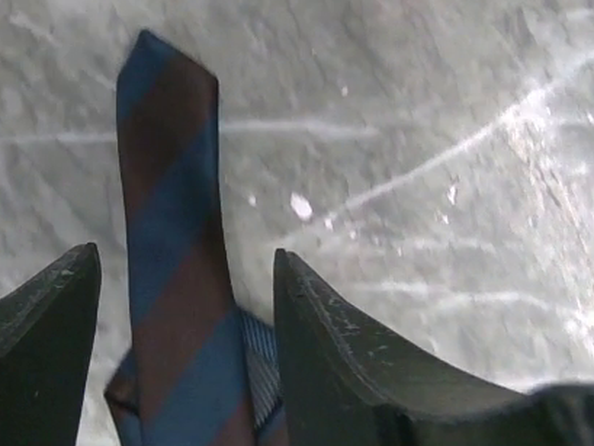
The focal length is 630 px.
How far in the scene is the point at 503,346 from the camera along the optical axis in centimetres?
21.1

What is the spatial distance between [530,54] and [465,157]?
0.117 feet

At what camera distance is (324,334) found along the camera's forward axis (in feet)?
0.309

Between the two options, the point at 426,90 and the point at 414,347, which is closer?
the point at 414,347

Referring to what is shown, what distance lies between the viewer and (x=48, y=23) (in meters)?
0.187

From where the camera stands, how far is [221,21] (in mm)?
189

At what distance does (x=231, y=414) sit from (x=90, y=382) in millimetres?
49

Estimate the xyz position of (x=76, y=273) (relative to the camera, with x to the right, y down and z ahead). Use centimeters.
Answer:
(-4.3, 1.0, 11.7)

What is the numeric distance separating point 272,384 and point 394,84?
0.102 m

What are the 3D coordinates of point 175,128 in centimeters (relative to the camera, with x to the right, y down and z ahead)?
(-3.7, -2.9, 18.7)

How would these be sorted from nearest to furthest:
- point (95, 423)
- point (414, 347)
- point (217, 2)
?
point (414, 347), point (217, 2), point (95, 423)

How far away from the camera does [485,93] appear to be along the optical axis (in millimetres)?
196

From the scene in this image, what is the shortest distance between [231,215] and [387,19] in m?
0.076

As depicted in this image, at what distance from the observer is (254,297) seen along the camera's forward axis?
205mm

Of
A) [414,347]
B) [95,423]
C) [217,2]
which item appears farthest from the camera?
[95,423]

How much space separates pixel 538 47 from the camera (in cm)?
19.4

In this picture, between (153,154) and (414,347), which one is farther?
(153,154)

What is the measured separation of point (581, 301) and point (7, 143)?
18.9 cm

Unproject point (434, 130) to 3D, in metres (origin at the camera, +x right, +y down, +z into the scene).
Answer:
(0.041, -0.029, 0.198)

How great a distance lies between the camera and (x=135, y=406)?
0.209 meters

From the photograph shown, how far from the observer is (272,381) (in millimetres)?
205

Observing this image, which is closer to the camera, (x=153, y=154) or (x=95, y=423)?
(x=153, y=154)

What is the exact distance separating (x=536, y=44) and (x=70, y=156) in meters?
0.147
